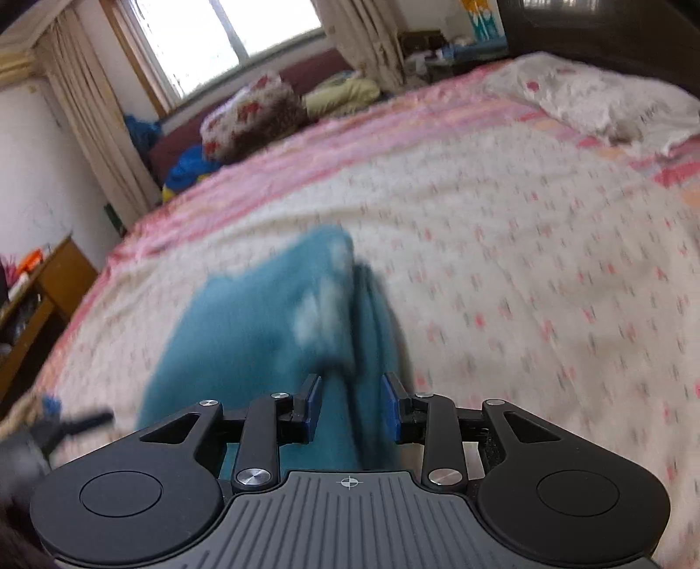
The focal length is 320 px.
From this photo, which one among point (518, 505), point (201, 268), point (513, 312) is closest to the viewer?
point (518, 505)

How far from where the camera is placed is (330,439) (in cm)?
18.8

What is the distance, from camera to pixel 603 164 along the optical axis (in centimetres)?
35.7

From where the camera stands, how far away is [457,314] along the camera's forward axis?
0.275 meters

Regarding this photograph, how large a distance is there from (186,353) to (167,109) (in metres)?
2.599

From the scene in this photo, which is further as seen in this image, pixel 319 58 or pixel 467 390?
pixel 319 58

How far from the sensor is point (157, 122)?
1.936 m

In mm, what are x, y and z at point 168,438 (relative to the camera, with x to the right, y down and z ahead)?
(-44, 33, 65)

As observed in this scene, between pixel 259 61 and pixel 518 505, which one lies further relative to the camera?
pixel 259 61

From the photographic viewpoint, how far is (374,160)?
2.047 feet

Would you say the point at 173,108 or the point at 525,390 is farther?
the point at 173,108

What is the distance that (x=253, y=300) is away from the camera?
0.913ft

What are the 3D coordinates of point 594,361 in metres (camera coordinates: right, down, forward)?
(0.189, 0.047, 0.197)

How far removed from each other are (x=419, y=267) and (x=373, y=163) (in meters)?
0.364

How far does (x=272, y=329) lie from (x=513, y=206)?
0.319 metres

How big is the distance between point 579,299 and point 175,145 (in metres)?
2.531

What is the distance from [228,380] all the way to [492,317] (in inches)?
8.53

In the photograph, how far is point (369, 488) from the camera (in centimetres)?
5.4

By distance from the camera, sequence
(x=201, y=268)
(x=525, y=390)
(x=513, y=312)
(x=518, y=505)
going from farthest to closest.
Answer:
(x=201, y=268) → (x=513, y=312) → (x=525, y=390) → (x=518, y=505)

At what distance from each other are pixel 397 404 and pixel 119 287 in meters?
0.816

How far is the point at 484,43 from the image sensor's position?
3.401 ft

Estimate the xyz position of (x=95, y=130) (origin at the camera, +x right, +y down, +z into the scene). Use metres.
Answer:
(-1.927, -1.284, 1.639)

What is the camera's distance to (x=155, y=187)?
2078mm
